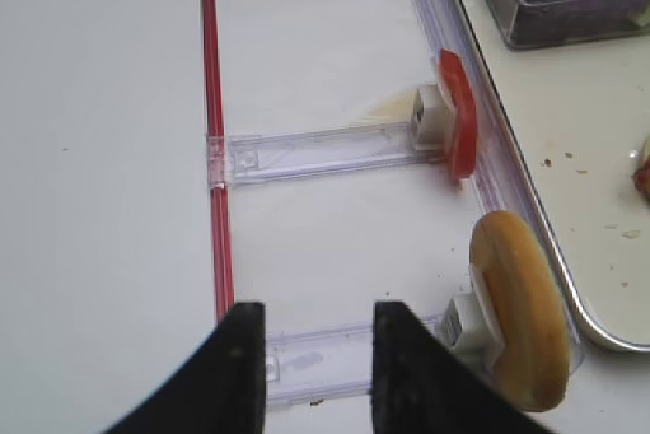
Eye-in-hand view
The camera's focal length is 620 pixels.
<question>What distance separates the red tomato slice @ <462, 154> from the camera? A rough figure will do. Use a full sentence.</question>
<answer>The depth of the red tomato slice @ <462, 154> is 36 centimetres.</answer>
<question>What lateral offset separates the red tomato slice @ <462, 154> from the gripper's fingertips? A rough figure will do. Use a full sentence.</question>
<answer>In the left-right direction, the red tomato slice @ <462, 154> is displaced from the claw by 9 centimetres right.</answer>
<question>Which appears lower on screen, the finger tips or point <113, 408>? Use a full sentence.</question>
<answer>Point <113, 408> is lower in the image.</answer>
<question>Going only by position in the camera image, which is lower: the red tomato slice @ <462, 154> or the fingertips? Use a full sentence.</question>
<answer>In the camera image, the fingertips appear lower than the red tomato slice @ <462, 154>.</answer>
